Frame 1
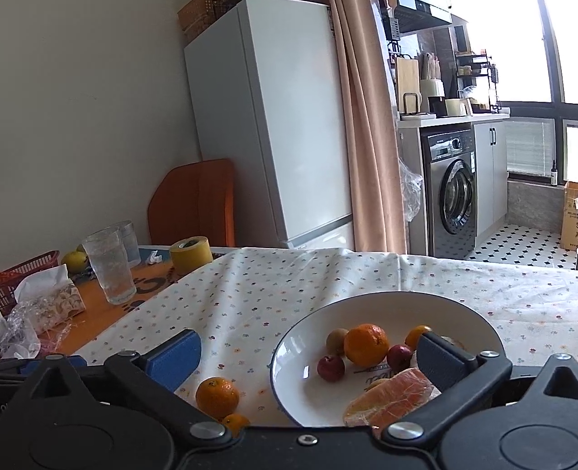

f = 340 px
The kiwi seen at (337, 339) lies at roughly 0.315 m from the camera.
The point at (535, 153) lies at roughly 2.111 m from the camera.
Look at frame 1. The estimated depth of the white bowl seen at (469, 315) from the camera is 0.289 m.
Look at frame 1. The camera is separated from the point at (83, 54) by 1.045 m.
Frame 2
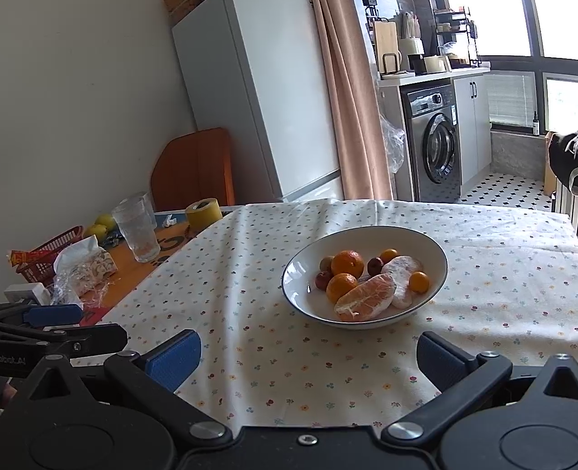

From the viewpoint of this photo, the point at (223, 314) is 0.434 m away.
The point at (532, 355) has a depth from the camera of 0.252 m.
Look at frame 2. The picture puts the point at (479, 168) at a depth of 2.306 m.
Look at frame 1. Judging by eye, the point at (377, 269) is 0.503 m from the camera.
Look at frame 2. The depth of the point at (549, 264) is 0.353 m.
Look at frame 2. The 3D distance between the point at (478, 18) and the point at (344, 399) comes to 3.044 m.
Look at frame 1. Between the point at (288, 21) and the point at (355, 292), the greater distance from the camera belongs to the point at (288, 21).
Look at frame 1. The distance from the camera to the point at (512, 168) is 2.304 m.
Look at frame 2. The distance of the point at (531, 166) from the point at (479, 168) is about 0.479 m.
